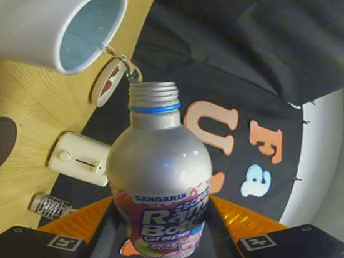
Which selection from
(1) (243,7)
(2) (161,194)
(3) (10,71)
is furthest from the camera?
(1) (243,7)

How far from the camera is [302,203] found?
1.467 meters

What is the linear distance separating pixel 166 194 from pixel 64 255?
0.061 meters

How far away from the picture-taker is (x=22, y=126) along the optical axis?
0.278m

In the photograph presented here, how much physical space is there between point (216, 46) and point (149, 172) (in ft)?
3.331

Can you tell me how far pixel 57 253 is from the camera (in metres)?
0.060

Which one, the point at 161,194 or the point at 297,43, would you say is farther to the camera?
the point at 297,43

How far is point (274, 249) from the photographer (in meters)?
0.066

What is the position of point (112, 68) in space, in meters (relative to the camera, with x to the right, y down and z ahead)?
(-0.180, -0.211, 0.575)

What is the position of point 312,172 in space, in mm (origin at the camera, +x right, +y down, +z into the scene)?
(1296, 458, 1510)

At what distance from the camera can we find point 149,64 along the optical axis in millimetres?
1011

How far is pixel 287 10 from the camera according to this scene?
60.7 centimetres

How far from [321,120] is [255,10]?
1496 mm

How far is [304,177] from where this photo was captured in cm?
147.1

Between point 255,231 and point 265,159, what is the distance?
112.3 centimetres

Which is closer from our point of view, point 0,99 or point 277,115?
point 0,99

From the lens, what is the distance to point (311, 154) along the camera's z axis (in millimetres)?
1513

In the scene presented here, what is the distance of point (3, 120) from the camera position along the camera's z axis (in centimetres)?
21.0

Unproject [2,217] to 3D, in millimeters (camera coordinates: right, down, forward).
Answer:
(-355, 221, 278)

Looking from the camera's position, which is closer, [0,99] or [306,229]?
[306,229]

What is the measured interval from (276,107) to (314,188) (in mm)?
1111

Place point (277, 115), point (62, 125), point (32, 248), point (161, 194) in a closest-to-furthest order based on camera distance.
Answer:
point (32, 248) < point (161, 194) < point (62, 125) < point (277, 115)

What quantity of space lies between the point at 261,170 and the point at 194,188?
1094 mm
